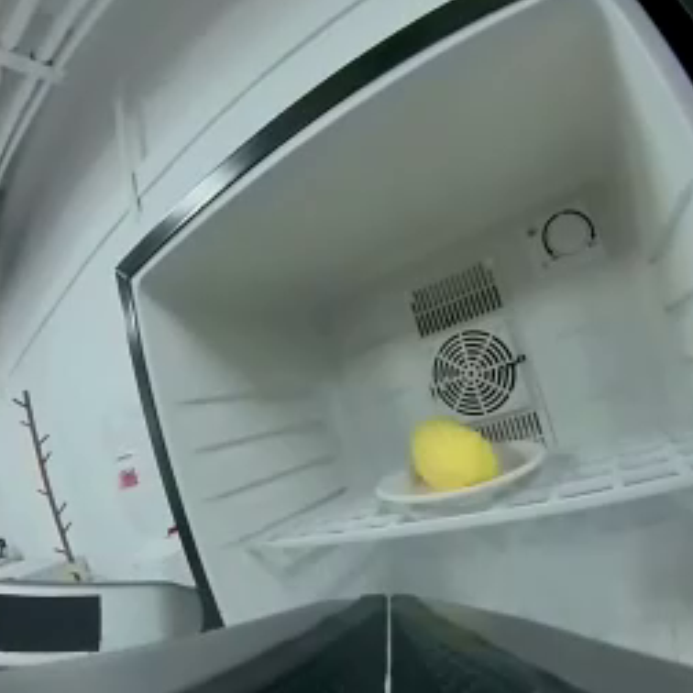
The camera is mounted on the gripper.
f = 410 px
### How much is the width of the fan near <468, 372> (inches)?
Approximately 3.3 in.

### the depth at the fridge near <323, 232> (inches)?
Approximately 12.5 in.

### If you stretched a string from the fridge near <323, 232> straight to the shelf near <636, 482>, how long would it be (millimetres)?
Approximately 280 mm.

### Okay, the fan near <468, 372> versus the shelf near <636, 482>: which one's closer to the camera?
The shelf.

